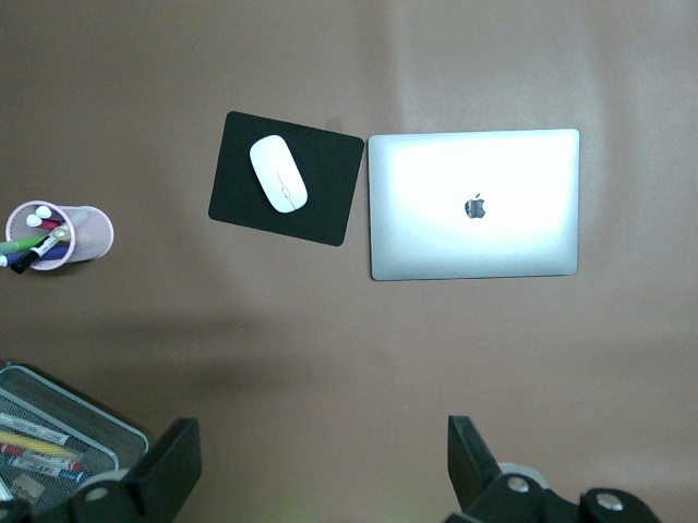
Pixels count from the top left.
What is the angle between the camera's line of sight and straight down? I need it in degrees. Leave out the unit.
6

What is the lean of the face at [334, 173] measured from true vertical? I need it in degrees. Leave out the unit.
90

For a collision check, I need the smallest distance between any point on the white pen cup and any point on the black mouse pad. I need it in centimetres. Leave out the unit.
15

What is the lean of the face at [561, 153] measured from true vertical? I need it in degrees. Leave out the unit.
89

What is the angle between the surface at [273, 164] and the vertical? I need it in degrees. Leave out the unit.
83

